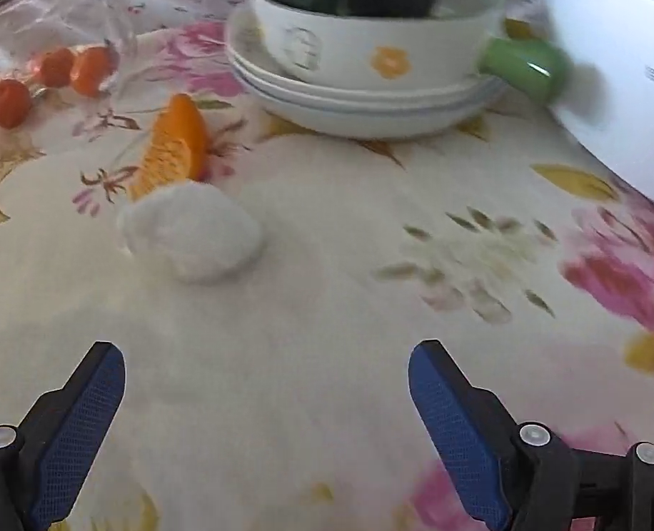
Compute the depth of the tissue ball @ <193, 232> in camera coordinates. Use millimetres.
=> 169 mm
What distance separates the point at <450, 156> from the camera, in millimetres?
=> 226 mm
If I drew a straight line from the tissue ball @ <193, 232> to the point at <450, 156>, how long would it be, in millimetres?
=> 140 mm
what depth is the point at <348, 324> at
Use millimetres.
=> 170 mm
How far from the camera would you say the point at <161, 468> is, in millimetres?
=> 136 mm
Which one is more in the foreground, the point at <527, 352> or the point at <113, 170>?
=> The point at <527, 352>
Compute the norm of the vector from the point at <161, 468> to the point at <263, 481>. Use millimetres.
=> 36 mm
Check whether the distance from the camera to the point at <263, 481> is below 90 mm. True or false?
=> False
